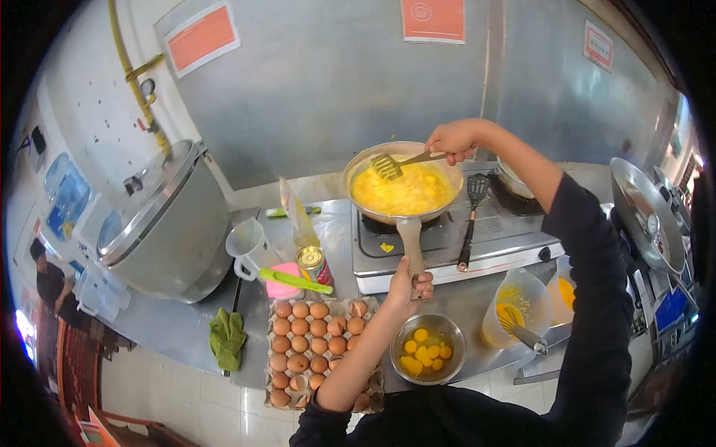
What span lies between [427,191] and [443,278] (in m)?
0.237

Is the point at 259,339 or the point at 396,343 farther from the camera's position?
the point at 259,339

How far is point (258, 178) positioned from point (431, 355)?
0.985 metres

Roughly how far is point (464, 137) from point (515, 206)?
1.580ft

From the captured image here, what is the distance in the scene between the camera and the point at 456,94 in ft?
2.329

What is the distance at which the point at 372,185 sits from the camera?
620 millimetres

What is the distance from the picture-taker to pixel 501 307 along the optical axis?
470 mm

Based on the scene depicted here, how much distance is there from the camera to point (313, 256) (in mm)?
545

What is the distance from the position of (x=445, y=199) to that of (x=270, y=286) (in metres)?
0.527

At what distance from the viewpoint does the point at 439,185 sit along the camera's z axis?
59.9cm

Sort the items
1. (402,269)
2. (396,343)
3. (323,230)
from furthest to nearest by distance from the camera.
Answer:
(323,230) → (396,343) → (402,269)

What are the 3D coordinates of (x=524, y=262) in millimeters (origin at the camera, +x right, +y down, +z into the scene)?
(495, 97, 545)

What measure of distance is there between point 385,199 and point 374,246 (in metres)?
0.123

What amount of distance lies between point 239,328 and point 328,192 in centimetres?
66.8

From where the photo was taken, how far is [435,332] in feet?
1.633

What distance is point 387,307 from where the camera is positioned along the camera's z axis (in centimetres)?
33.1

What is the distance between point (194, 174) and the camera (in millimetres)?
473

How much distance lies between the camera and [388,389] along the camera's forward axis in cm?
48.5

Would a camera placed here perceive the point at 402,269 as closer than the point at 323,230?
Yes

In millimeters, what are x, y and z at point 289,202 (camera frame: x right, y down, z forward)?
(-183, -72, 590)

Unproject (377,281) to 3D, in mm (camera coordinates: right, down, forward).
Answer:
(47, 127, 554)

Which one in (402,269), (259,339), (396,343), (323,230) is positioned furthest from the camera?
(323,230)
